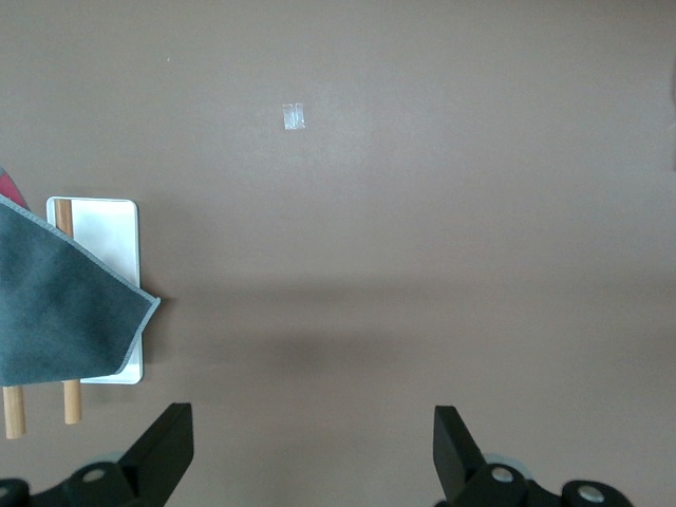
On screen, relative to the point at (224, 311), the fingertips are lower.
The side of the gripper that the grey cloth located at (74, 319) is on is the left.
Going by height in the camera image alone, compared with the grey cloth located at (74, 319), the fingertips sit lower.
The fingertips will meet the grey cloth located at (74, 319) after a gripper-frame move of 261 mm to the left, 22 mm down and 247 mm forward.
